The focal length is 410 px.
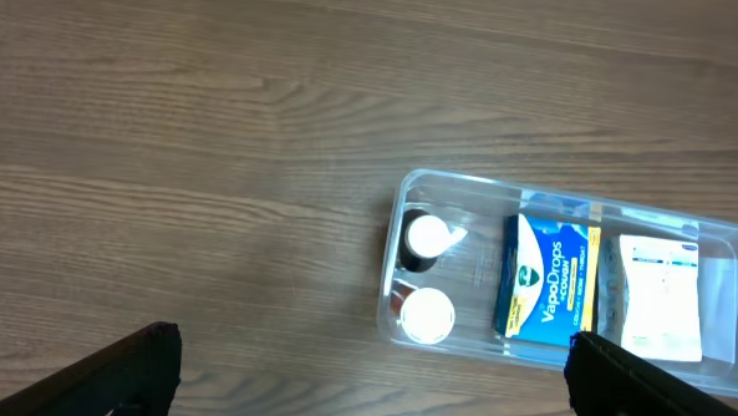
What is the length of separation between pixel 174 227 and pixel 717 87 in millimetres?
604

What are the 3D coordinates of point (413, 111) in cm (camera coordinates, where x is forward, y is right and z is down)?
(41.7, 4.6, -10.0)

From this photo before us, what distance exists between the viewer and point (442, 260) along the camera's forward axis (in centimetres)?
39.7

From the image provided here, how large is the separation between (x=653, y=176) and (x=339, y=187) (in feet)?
1.11

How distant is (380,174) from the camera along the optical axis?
0.40m

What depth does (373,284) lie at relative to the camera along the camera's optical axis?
390mm

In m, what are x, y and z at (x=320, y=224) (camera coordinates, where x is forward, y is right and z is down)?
(0.393, -0.047, 0.016)

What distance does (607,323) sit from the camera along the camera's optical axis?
1.205 feet

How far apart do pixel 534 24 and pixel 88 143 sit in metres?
0.48

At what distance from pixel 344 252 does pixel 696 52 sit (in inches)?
18.15

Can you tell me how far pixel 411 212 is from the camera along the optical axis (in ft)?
1.03

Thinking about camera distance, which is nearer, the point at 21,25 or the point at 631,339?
the point at 631,339

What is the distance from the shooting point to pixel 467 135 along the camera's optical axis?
418mm

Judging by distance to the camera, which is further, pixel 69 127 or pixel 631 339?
pixel 69 127

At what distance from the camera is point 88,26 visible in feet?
1.31

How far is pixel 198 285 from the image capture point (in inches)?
14.80

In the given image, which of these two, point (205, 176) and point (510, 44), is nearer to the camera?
point (205, 176)

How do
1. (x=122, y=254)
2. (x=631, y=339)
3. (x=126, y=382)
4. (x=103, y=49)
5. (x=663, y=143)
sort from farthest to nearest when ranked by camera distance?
(x=663, y=143), (x=103, y=49), (x=122, y=254), (x=631, y=339), (x=126, y=382)

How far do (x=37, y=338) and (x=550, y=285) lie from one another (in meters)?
0.46

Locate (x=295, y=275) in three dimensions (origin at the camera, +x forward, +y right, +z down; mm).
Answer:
(384, -70, 64)

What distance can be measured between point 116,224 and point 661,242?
49.7cm

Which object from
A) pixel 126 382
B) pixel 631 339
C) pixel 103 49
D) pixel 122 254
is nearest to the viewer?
pixel 126 382

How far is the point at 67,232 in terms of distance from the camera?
0.37 metres
